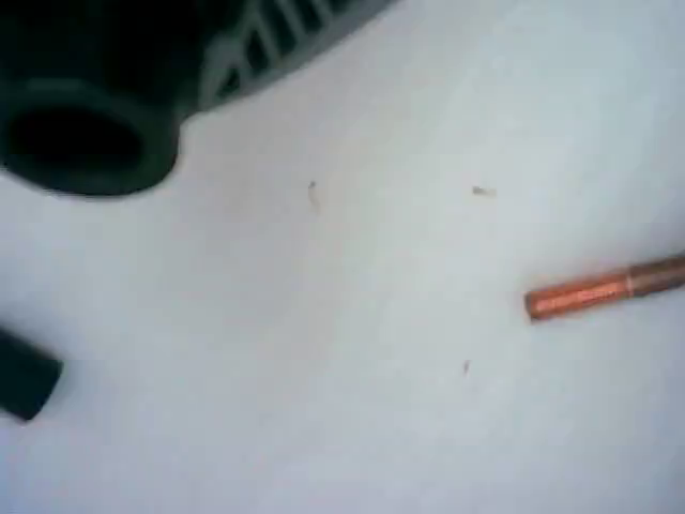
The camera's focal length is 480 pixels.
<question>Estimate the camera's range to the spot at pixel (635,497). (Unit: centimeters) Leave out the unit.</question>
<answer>21.0</answer>
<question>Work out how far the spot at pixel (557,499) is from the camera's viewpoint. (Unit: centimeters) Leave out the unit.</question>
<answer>21.1</answer>
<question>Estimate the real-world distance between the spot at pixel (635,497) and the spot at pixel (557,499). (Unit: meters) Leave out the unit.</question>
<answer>0.034</answer>
